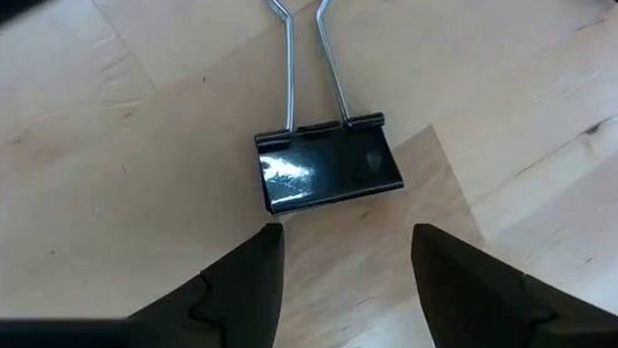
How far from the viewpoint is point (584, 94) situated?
4.80 inches

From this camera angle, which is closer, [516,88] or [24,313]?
[24,313]

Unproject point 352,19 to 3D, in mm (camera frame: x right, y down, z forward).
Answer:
(10, -37, 97)

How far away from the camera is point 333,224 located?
110 mm

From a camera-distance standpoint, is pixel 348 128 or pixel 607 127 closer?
pixel 348 128

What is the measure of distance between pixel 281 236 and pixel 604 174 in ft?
0.367

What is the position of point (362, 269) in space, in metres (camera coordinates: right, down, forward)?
(0.015, 0.027, 0.117)

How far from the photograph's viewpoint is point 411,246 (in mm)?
117

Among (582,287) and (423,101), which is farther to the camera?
(582,287)

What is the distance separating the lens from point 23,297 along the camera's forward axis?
0.307ft

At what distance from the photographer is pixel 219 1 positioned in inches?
3.46

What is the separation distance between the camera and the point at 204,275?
0.075 metres

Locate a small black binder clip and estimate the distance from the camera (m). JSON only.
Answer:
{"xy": [328, 170], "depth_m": 0.100}

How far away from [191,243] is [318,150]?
0.039 metres

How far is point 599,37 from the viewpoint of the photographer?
11.8 cm

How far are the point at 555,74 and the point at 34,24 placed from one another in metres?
0.132

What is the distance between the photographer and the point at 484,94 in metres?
0.112

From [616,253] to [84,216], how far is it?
0.173 metres
